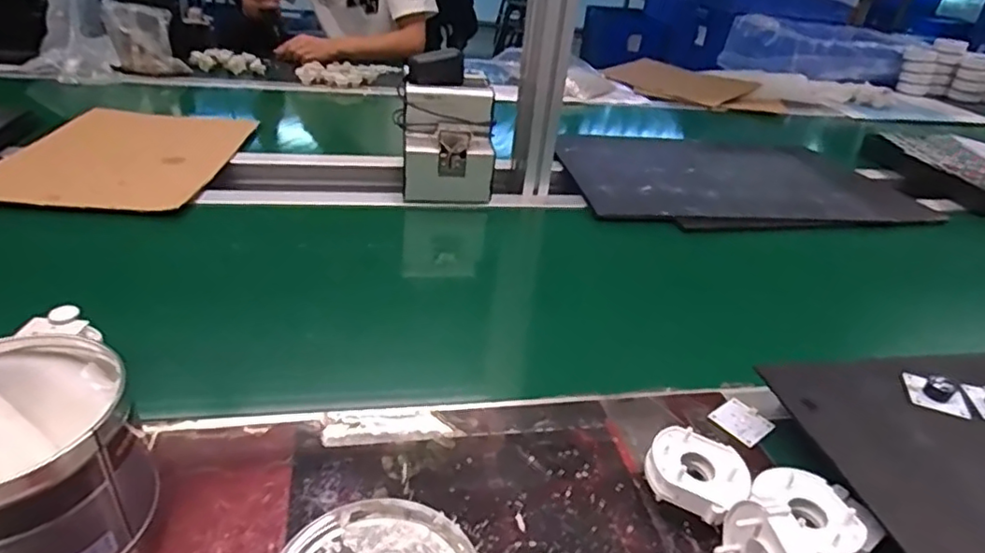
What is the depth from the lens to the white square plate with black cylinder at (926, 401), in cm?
52.2
